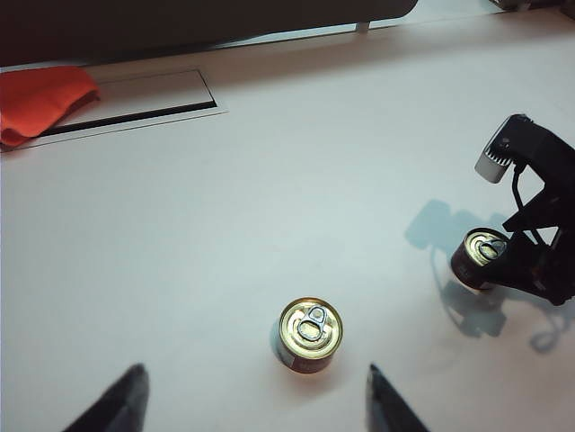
Need depth of the point at (234, 283) from the camera. In mm, please. Answer: ~410 mm.
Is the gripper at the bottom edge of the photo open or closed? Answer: The gripper is open.
which is nearer, the point at (239, 145) or the point at (49, 188) Answer: The point at (49, 188).
How far off is the orange cloth seen at (40, 100) from whoever took this picture (mm)? Answer: ~527 mm.
Which one's nearer, the point at (83, 351) or the point at (139, 269)? Answer: The point at (83, 351).
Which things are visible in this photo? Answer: The photo shows two small cans with pull tabs, an orange-red cloth, a black robotic gripper at the right, part of another gripper at the bottom edge, and a white table.
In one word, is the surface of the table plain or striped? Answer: Plain
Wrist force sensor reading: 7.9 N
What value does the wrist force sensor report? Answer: The wrist force sensor reports 7.9 N.
